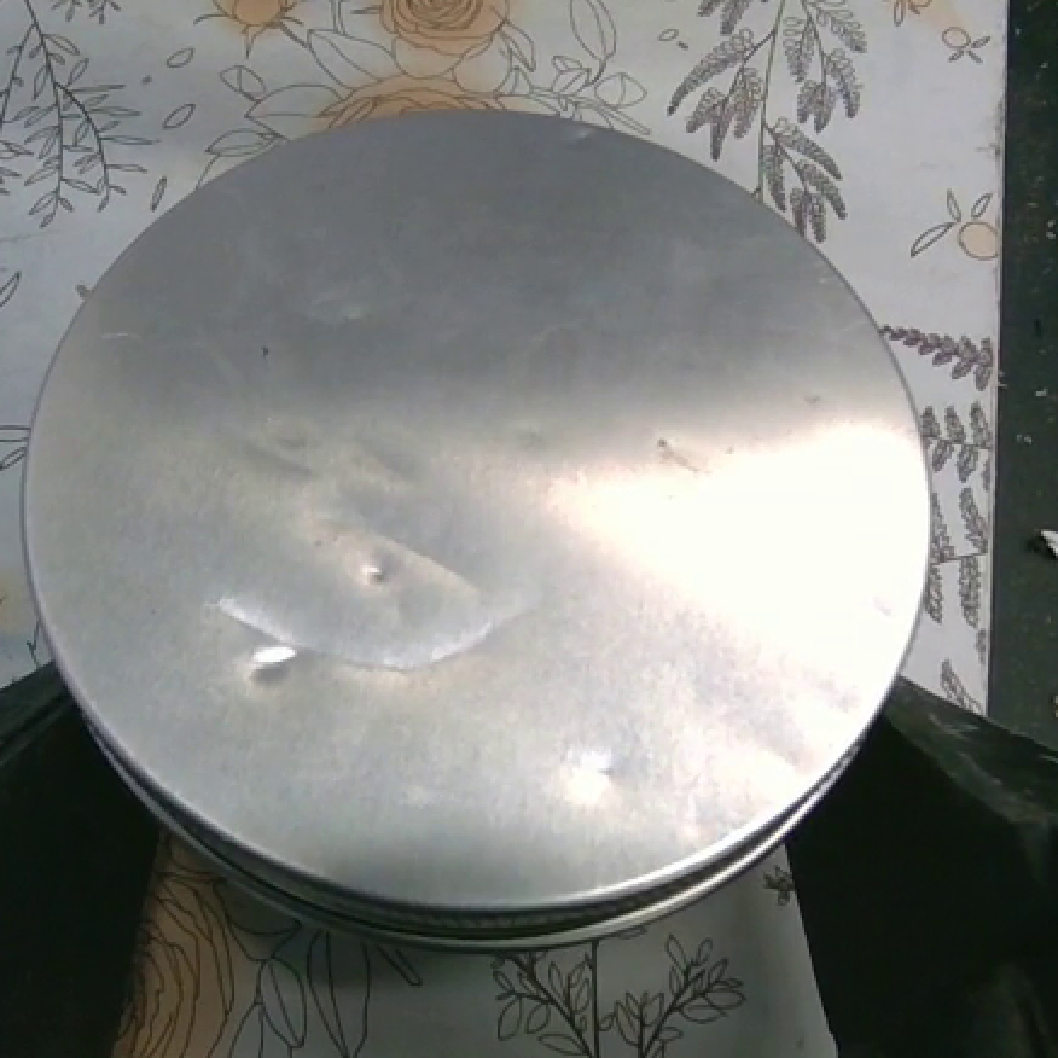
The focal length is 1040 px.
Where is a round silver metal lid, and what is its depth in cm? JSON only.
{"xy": [474, 484], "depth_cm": 9.1}
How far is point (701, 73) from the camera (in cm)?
20.5
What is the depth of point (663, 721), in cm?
8.3
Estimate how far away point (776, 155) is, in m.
0.20
